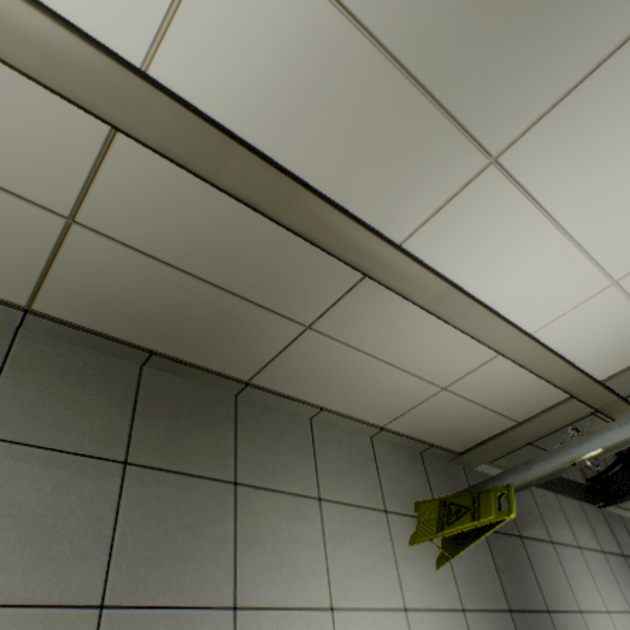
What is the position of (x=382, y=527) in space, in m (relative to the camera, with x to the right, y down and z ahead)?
(0.38, 1.19, 2.47)

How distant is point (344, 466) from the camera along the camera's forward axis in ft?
8.41

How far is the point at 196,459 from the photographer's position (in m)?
1.99

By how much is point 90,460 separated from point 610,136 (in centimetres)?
216

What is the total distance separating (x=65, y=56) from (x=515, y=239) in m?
1.57

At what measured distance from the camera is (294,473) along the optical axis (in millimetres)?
2299

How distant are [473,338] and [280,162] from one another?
1269mm

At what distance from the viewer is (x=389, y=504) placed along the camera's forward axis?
103 inches

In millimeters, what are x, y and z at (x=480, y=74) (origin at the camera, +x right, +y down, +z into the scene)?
(475, -684, 1332)

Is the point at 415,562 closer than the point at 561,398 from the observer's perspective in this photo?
Yes

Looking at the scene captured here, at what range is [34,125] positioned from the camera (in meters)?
1.32

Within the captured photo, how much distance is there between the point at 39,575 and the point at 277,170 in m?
1.47

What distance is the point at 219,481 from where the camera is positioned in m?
1.99

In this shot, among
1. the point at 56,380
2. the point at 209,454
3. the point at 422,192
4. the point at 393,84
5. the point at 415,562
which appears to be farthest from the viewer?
the point at 415,562

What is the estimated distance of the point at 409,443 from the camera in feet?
9.89

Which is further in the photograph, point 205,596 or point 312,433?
point 312,433

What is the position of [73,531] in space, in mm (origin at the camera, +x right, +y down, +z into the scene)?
(-825, 742, 1530)

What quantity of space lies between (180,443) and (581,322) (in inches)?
79.4

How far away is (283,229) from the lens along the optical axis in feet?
5.43

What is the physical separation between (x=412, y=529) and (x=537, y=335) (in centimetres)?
133

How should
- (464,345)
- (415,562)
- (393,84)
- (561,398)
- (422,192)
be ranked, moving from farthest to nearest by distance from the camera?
(561,398), (415,562), (464,345), (422,192), (393,84)

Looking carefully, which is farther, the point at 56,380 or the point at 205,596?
the point at 56,380

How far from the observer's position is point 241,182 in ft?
4.76
